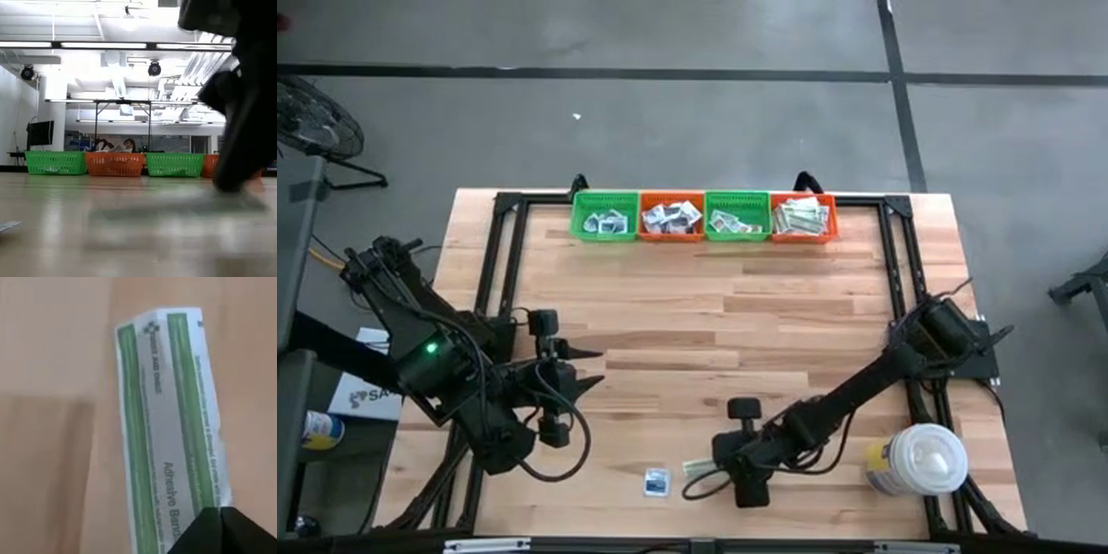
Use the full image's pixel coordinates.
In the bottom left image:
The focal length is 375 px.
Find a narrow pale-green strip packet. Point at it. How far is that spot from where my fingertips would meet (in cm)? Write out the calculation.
Where the fingertips would meet: pixel (224, 521), depth ≈ 10.9 cm
Narrow pale-green strip packet: pixel (171, 422), depth ≈ 12.7 cm
Ahead = object depth - fingertip depth = 12.7 - 10.9 = 1.8 cm
Right of the fingertips ≈ -1.6 cm
Down from the fingertips ≈ -3.0 cm
Distance = sqrt(ahead^2 + right^2 + down^2) = sqrt(1.8^2 + (-1.6)^2 + (-3.0)^2) = 3.8 cm
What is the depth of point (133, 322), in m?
0.135
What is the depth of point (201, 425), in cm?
12.6
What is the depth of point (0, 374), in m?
0.133
